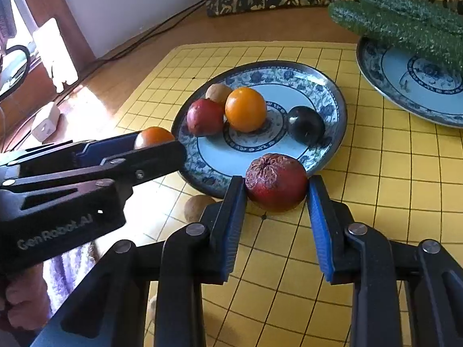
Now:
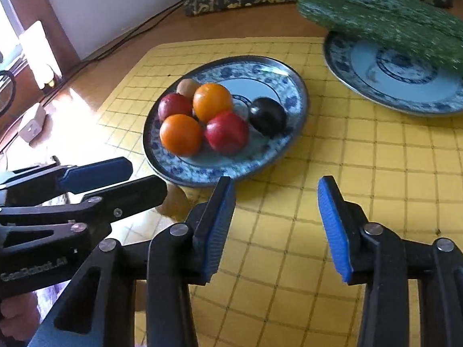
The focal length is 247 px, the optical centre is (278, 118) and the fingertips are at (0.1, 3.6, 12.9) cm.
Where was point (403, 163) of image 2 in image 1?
[437, 174]
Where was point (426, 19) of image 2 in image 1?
[456, 29]
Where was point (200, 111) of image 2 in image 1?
[234, 118]
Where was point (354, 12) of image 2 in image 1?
[387, 20]
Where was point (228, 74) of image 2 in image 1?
[258, 79]
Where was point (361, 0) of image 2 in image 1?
[392, 7]
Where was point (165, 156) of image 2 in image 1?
[195, 165]
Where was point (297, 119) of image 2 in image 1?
[335, 129]
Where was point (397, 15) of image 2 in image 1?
[428, 24]
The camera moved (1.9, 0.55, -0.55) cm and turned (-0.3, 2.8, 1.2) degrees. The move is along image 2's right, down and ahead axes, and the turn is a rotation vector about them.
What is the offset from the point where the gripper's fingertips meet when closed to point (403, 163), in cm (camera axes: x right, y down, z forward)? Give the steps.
Same point in image 1: (437, 174)
Lens distortion: too large to triangulate
Estimated depth ≈ 15.8 cm
Right of the camera ≈ 8.8 cm
Down from the camera ≈ 3.2 cm
Offset = (right, down, depth) - fingertips = (8.8, 3.2, 15.8) - (0.1, 3.6, 12.9) = (8.7, -0.4, 2.9) cm
Would closing now pinch that exact spot? no
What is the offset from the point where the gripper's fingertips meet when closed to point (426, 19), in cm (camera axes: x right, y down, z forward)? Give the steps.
Same point in image 1: (456, 29)
Lens distortion: too large to triangulate
Estimated depth ≈ 20.2 cm
Right of the camera ≈ 14.9 cm
Down from the camera ≈ -10.0 cm
Offset = (right, down, depth) - fingertips = (14.9, -10.0, 20.2) - (0.1, 3.6, 12.9) = (14.8, -13.6, 7.3) cm
Would closing now pinch that exact spot? no
